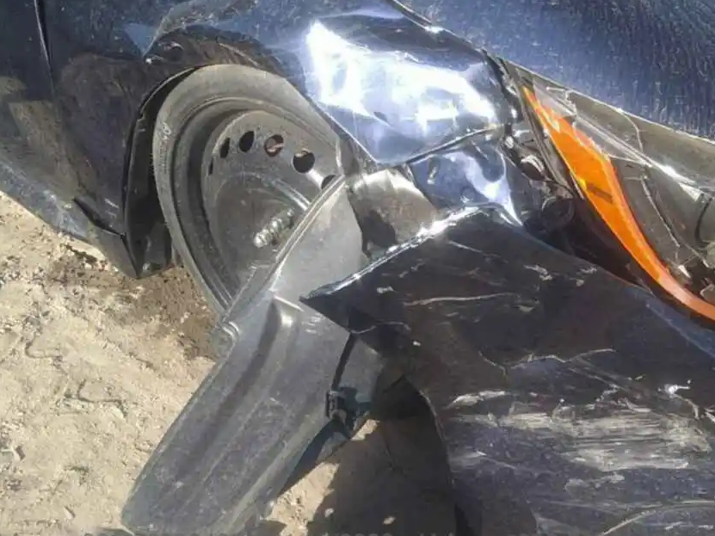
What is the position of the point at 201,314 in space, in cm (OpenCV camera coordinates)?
(-37, 11, 304)

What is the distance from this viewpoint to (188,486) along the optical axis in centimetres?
203

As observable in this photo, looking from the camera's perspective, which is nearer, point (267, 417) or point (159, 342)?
point (267, 417)

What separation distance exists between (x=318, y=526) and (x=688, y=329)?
105 centimetres

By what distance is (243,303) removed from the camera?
2.10 metres

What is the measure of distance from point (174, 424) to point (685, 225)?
92 centimetres

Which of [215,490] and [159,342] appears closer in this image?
[215,490]

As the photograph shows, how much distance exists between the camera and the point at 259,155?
7.50ft

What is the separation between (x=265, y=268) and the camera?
2.10 meters

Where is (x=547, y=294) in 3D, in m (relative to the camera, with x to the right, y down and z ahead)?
(0.27, 0.04, 1.69)

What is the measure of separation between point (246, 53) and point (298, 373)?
21.0 inches

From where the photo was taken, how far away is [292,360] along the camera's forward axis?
6.56ft

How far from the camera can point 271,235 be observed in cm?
237

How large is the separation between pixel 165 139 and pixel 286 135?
1.03 feet

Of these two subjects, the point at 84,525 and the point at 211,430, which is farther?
the point at 84,525

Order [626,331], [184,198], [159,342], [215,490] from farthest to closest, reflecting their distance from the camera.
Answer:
1. [159,342]
2. [184,198]
3. [215,490]
4. [626,331]

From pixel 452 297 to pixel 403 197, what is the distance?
0.18m

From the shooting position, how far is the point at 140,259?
2.68 meters

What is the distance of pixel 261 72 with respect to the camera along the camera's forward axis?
2.06 meters

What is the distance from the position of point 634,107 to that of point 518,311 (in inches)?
13.1

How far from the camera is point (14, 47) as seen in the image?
2.57 meters

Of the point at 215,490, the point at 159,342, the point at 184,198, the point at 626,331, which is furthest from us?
the point at 159,342

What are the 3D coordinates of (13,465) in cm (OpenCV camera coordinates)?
(-71, 41, 268)
